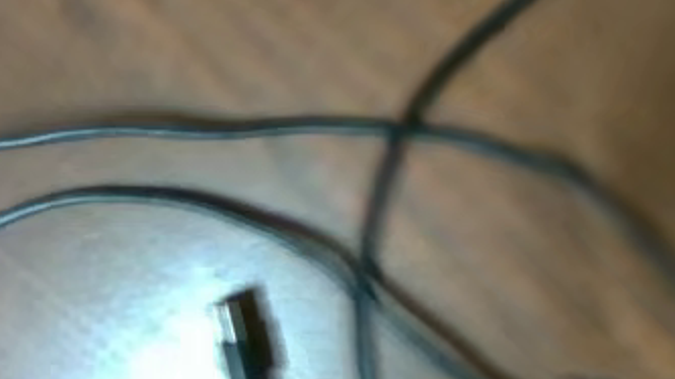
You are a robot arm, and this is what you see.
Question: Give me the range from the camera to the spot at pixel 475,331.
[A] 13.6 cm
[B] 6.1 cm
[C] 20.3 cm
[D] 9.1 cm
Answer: C

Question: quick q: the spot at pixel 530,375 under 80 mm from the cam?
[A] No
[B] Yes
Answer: A

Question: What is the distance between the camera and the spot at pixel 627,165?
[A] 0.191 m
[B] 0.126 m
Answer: A

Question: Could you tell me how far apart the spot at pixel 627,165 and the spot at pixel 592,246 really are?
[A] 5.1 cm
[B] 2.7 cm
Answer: B

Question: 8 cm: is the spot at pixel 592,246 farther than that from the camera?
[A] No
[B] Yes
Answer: B

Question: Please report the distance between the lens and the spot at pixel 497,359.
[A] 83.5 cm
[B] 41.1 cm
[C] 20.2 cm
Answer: C

